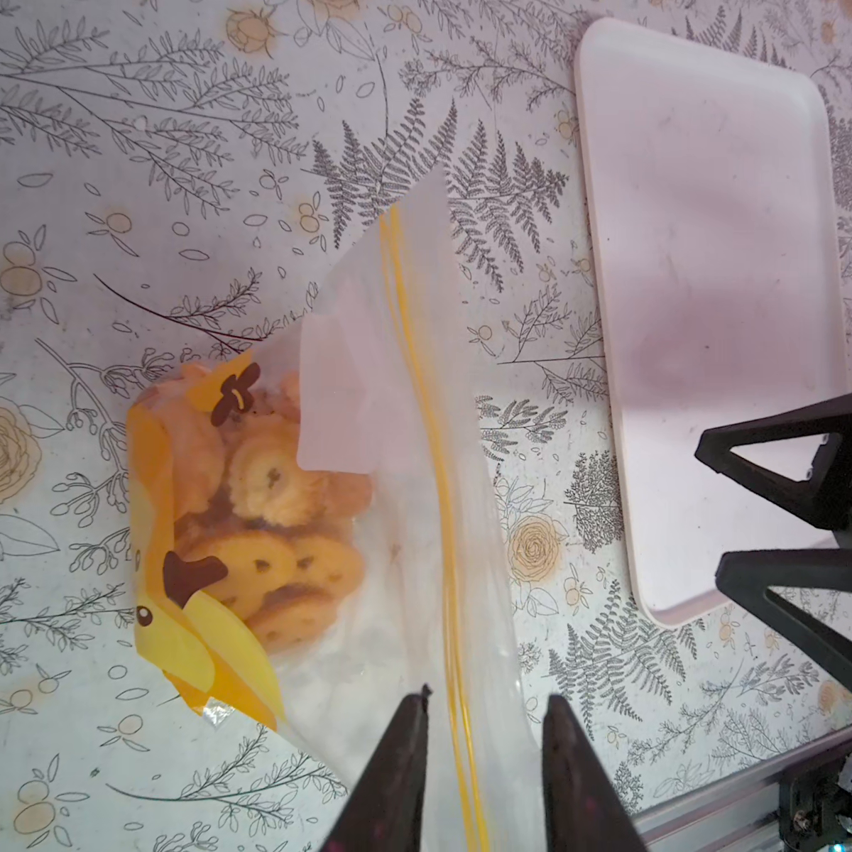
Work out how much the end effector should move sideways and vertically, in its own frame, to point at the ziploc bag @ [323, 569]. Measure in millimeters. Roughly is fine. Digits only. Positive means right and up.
(-66, -40)

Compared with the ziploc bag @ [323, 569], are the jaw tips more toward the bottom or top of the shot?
bottom

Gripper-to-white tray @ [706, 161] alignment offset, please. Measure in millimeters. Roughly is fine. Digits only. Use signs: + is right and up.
(+165, +104)

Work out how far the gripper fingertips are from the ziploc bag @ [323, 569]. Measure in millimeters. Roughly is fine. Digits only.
115

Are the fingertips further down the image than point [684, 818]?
no

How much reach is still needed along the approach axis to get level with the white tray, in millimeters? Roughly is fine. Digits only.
349

